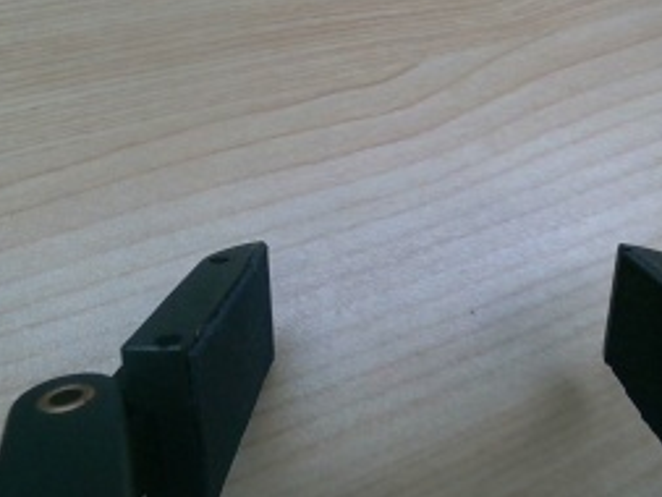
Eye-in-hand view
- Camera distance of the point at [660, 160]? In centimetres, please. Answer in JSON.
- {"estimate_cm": 13.2}
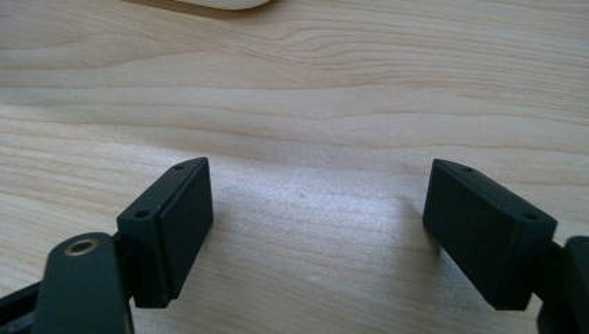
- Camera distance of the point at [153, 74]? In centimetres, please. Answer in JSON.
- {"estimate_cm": 13.3}
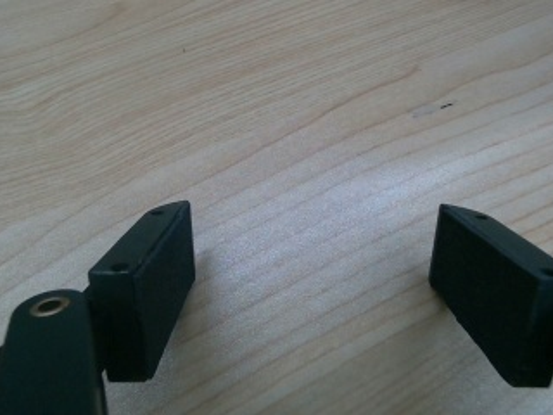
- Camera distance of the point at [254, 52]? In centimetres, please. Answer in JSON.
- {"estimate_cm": 15.2}
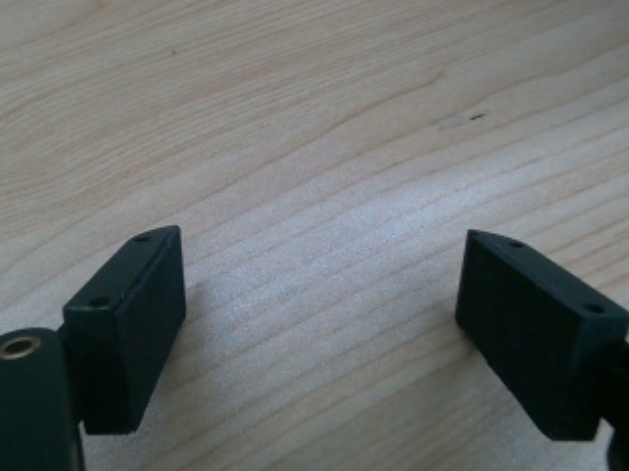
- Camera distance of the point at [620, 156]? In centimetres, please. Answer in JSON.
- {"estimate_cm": 13.9}
